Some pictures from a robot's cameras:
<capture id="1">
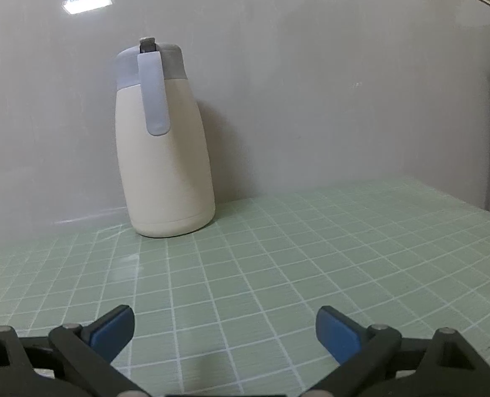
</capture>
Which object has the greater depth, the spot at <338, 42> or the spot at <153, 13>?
The spot at <338, 42>.
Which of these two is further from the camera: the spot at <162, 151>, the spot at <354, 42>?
The spot at <354, 42>.
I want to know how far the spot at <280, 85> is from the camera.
52 centimeters.
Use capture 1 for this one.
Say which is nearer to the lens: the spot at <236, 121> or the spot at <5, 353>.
The spot at <5, 353>.
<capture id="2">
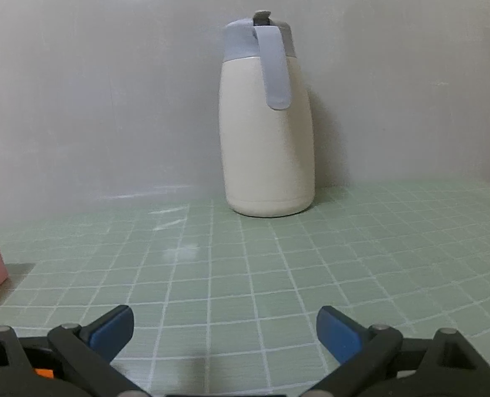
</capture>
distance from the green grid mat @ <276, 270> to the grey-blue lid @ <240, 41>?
27 centimeters.
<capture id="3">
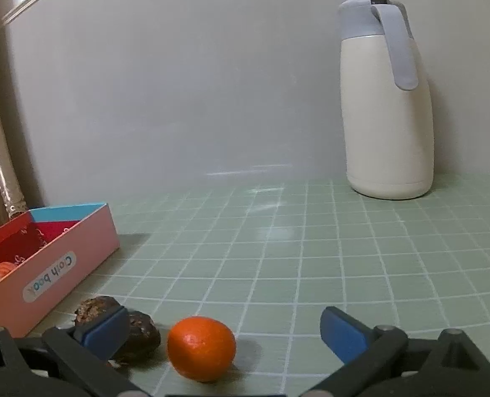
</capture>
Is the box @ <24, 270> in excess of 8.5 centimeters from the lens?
Yep.
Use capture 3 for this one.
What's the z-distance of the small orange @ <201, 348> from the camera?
14 centimeters.
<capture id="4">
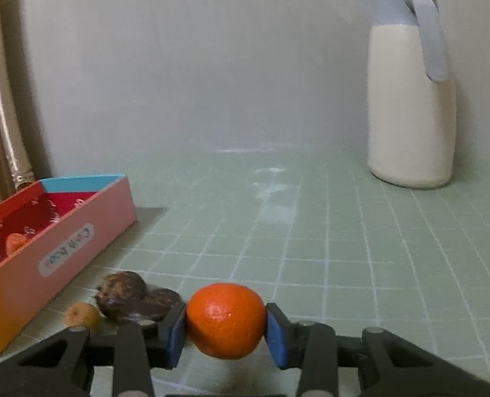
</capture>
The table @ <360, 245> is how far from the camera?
26 centimeters.
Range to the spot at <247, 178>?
44 centimeters.
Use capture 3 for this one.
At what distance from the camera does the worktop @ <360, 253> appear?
27 centimeters.
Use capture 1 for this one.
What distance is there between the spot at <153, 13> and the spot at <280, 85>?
25 centimeters.
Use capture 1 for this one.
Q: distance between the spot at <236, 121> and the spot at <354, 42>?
29 centimeters.
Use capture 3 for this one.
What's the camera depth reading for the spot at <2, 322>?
18 centimeters.
